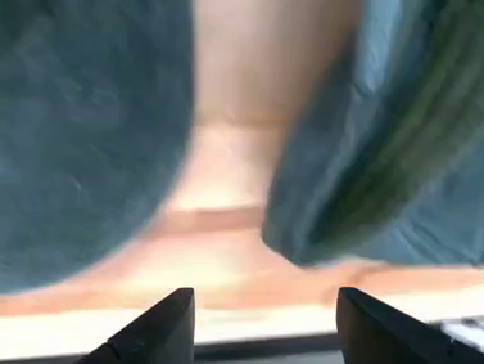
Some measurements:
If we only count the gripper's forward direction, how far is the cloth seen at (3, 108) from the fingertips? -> Roughly 1.7 cm
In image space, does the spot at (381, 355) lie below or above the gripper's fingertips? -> Below
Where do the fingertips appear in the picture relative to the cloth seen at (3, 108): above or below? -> Below
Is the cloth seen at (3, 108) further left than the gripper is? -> Yes
